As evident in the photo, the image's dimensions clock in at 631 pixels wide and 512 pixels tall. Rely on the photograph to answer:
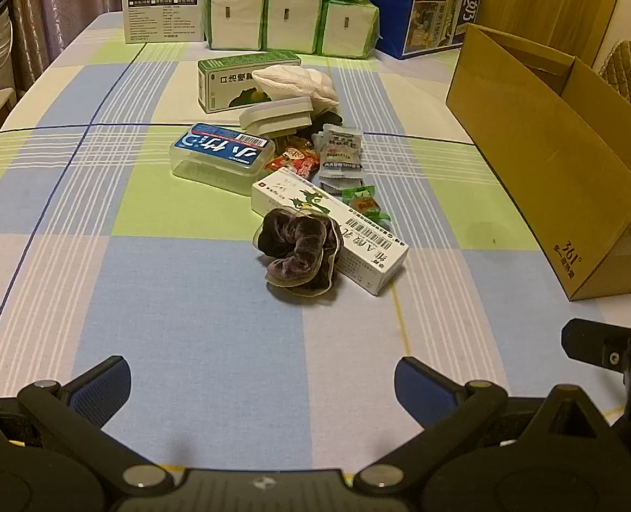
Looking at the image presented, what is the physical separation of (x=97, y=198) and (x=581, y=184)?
42.8cm

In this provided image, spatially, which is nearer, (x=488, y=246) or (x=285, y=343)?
(x=285, y=343)

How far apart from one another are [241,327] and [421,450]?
20.4cm

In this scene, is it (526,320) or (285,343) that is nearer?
(285,343)

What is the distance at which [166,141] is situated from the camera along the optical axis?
0.384 metres

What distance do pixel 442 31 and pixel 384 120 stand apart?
34.4 cm

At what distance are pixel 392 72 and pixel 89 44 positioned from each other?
0.495 metres

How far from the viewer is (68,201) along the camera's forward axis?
0.312 m

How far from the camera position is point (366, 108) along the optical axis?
19.03 inches

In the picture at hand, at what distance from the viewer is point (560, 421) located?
0.079 m

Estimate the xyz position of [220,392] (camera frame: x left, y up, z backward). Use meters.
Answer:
(0.055, -0.081, -0.229)

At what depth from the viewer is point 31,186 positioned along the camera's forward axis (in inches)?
12.45

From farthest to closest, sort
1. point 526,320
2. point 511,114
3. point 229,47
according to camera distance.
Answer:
1. point 229,47
2. point 511,114
3. point 526,320

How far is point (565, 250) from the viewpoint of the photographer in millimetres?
329

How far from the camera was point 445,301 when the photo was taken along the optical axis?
30.3 cm

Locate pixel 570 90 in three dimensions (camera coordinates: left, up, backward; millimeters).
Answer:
(-407, 255, -506)

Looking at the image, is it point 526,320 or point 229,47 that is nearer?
point 526,320

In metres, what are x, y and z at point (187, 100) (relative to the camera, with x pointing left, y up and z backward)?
(0.148, 0.187, -0.442)

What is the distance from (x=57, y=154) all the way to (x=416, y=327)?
0.379 meters

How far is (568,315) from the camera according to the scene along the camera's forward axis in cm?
31.4

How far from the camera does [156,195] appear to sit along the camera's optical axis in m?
0.332

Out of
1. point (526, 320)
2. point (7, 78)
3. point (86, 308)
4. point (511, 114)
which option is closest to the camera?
point (86, 308)

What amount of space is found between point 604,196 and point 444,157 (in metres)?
0.202
